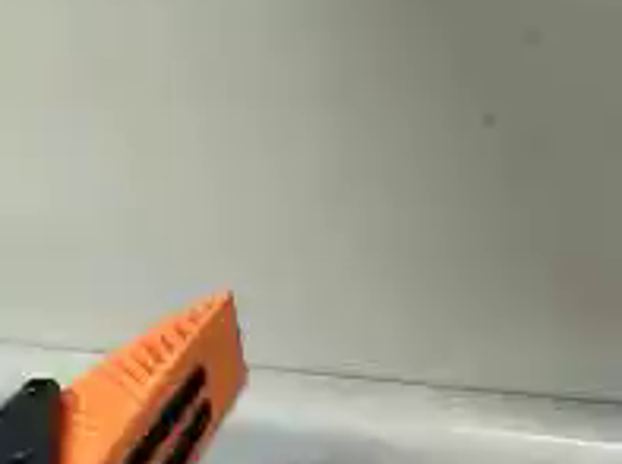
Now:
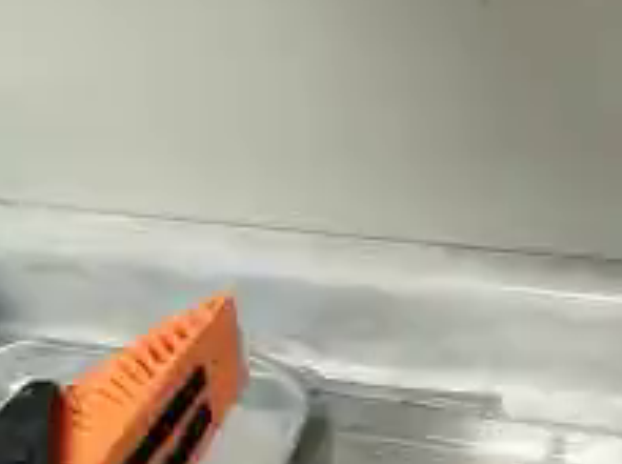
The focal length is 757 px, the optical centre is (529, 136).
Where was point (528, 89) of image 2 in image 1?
[533, 213]
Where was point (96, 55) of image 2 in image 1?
[89, 177]
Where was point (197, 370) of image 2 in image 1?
on the gripper
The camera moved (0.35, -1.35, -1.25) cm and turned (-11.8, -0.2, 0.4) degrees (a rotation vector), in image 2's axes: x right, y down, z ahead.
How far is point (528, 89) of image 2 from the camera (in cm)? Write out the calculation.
Match in image 1: (533, 213)
Lens distortion: small
Without the rotation = (533, 213) rotated by (11.8, 0.2, -0.4) degrees = (536, 57)
Parallax in y = 57 − 89 = -32 px
Pixels from centre = 57 − 136 = -79 px
Depth = (focal length × move down − pixels from centre × move ahead) / parallax = (757 × (-1.35) − (-79) × (-1.25)) / (-32) = (-1021.95 − 98.75) / (-32) = -1120.7 / (-32) = 35.0 cm
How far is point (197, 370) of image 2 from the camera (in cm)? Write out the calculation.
Match in image 1: it moves with the camera, so can't triangulate
Depth ≈ 16.1 cm
